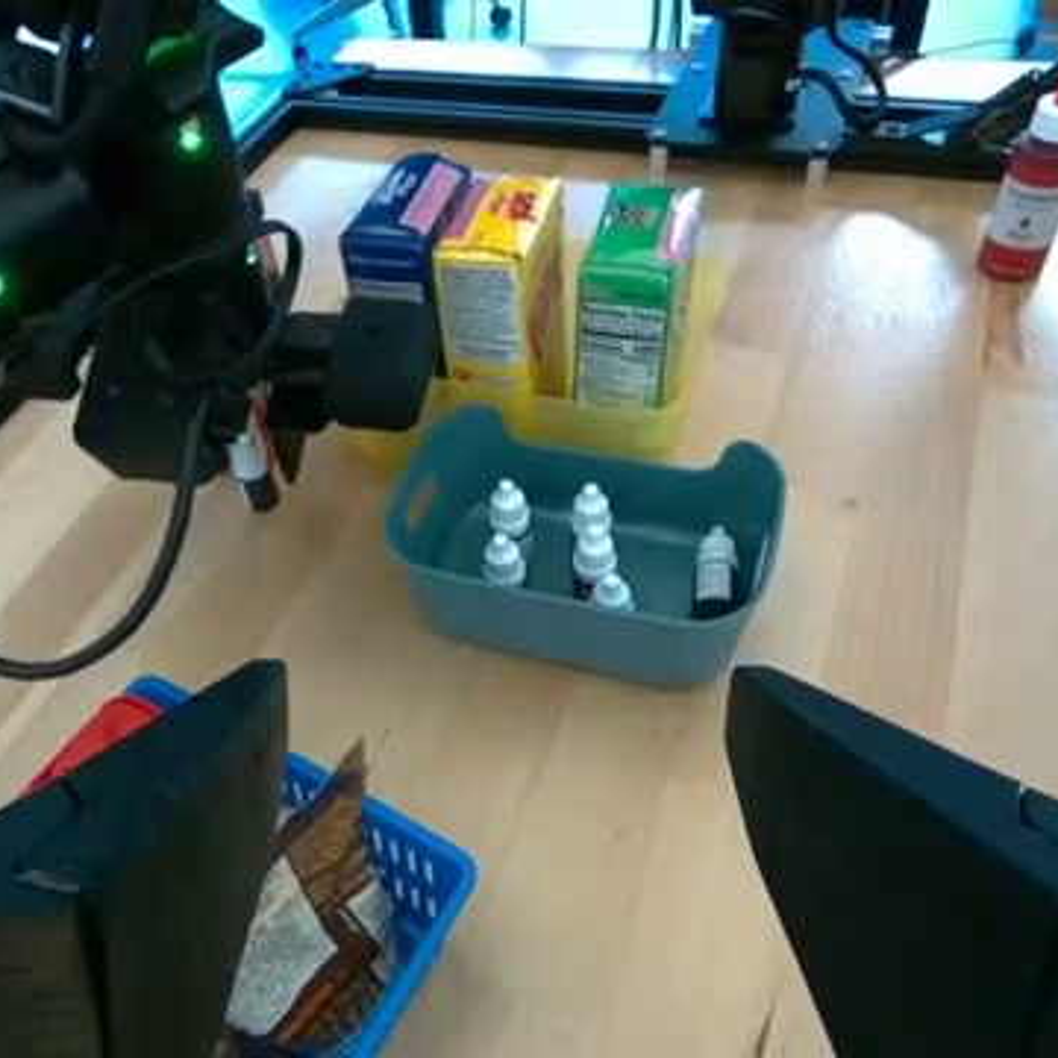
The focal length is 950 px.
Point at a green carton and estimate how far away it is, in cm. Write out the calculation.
Location: (639, 254)
Opposite edges: (616, 408), (649, 187)
Span in the image = sqrt((649 - 616)^2 + (408 - 187)^2) = 223 px
True span ≈ 9.6 cm
Depth = focal length * true span / span in the image = 950 * 9.6 / 223 = 40.9 cm
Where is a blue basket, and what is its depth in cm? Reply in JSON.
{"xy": [424, 868], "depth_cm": 30.7}
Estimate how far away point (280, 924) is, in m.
0.27
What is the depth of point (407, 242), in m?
0.42
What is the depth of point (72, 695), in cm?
43.5
